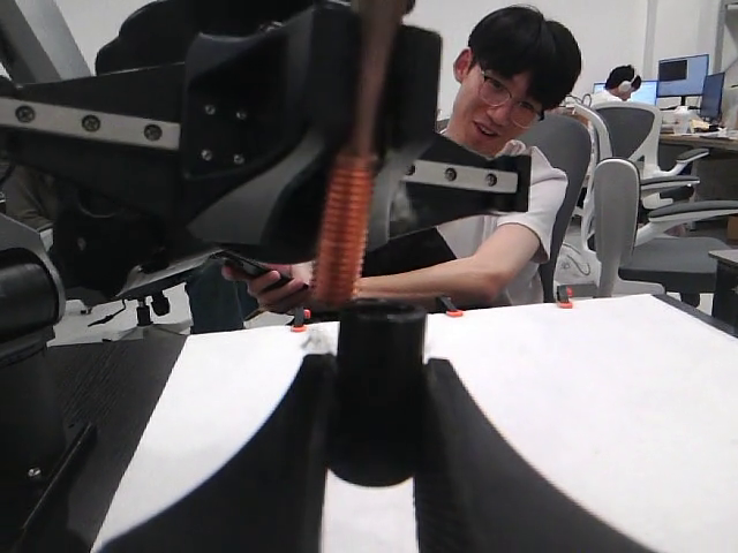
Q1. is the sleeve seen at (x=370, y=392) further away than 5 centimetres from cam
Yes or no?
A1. Yes.

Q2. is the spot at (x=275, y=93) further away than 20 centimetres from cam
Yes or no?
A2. No.

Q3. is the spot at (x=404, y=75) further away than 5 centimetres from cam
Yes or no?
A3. Yes.

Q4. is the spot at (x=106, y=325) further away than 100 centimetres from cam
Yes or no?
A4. Yes.

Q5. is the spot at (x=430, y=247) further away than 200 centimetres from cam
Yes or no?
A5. No.

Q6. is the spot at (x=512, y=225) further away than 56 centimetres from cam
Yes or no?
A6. Yes.

